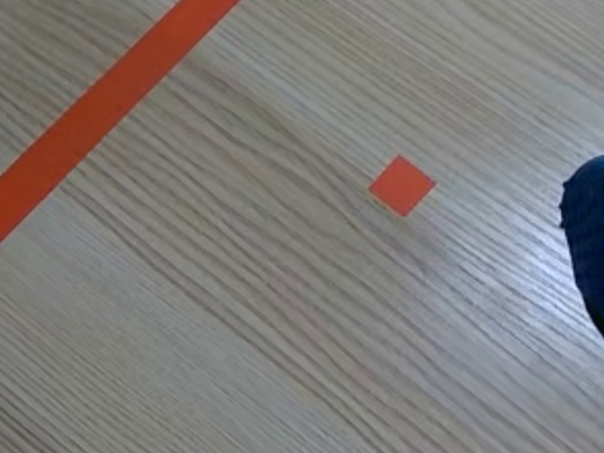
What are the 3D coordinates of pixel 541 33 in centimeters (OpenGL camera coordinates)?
(10.7, 8.6, -34.6)

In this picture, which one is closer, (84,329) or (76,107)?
(84,329)

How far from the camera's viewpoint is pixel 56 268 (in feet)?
1.03

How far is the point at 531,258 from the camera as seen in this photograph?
1.037ft

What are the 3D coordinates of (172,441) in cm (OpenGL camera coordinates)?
(-4.6, -7.7, -29.5)

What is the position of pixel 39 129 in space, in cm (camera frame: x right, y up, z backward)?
(-10.7, 4.0, -33.0)

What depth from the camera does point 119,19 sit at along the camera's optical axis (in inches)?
13.61

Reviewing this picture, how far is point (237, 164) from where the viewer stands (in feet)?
1.07

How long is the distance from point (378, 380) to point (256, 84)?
5.18 inches

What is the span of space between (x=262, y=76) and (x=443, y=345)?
13.4 centimetres

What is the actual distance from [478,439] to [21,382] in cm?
16.8

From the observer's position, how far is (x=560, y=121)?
13.15 inches

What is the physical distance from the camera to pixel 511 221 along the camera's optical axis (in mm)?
320

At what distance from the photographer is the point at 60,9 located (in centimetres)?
34.7

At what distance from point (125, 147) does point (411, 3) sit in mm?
140

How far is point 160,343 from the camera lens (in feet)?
1.00

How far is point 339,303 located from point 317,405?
0.127 feet

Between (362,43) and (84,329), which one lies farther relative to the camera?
(362,43)

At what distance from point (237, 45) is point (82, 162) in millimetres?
81

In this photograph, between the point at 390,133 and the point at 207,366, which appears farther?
the point at 390,133

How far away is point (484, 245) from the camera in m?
0.32
